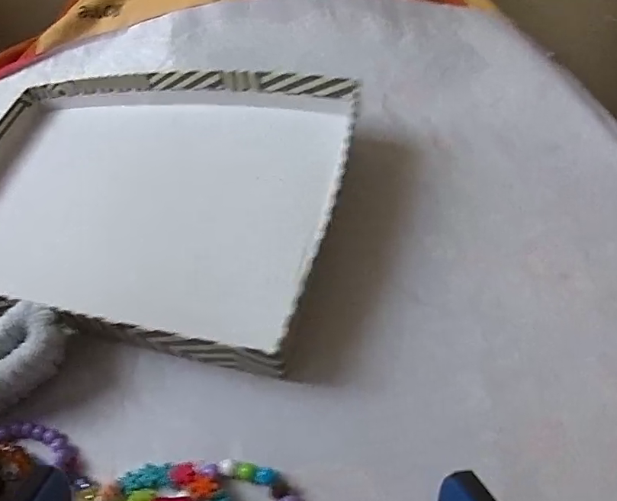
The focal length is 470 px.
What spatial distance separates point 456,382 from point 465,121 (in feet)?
0.80

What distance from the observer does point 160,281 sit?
0.29 meters

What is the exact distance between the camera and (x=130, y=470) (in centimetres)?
20.5

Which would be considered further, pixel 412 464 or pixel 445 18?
pixel 445 18

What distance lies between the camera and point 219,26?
428 millimetres

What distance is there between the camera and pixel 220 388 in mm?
236

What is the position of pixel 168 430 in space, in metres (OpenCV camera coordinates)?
(-0.072, 0.092, 0.221)

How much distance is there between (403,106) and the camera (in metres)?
0.40

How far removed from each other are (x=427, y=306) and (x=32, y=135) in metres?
0.40

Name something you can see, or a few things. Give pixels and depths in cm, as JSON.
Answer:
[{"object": "white table", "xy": [499, 316], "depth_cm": 26.2}]

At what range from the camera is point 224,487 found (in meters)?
0.20

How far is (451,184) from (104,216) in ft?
0.86

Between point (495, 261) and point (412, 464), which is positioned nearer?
point (412, 464)

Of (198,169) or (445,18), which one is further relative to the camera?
(445,18)

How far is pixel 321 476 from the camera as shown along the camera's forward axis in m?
0.20

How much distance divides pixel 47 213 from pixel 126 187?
72 mm

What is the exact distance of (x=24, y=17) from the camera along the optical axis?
0.69 m

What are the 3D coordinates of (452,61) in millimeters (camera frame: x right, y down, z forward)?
(143, -189, 418)
